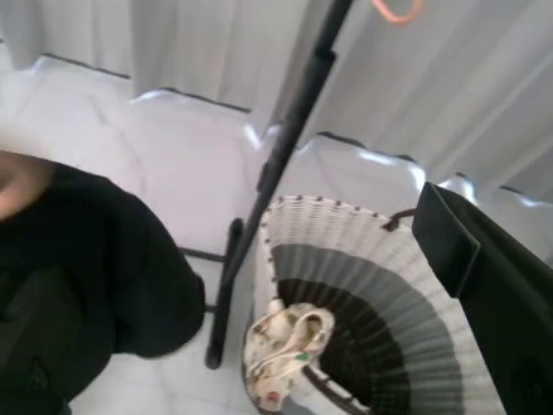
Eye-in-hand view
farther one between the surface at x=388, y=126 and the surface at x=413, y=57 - The surface at x=388, y=126.
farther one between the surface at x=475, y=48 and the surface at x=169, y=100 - The surface at x=169, y=100.
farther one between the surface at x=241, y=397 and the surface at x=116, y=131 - The surface at x=116, y=131.
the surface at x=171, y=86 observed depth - 1.4 metres.
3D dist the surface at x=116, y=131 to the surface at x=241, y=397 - 0.8 metres.
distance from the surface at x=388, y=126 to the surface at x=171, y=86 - 0.7 metres.
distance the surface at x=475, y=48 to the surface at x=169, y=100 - 0.9 metres.
